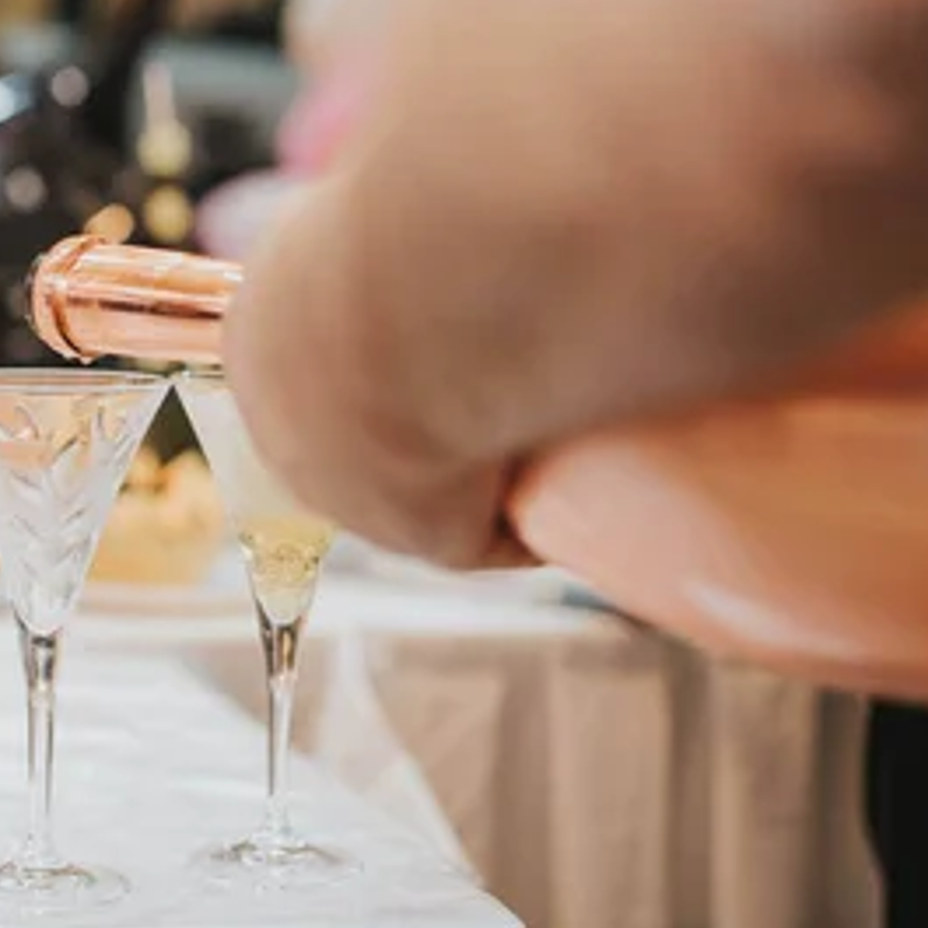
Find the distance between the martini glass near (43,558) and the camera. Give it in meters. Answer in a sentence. Along the camera's viewing axis, the martini glass near (43,558) is 1.146 meters out.
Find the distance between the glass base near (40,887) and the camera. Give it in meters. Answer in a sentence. Along the camera's viewing axis, the glass base near (40,887) is 1.142 meters out.
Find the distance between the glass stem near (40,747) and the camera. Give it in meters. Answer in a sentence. Along the camera's viewing axis, the glass stem near (40,747) is 1.155 meters out.
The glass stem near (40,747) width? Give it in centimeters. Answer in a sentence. For the glass stem near (40,747), the width is 1.0 centimeters.
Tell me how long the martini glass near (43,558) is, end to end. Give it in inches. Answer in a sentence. The longest measurement of the martini glass near (43,558) is around 7.6 inches.
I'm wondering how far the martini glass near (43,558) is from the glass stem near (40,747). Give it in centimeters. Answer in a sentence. Taking depth into account, the glass stem near (40,747) and the martini glass near (43,558) are 7.1 centimeters apart.
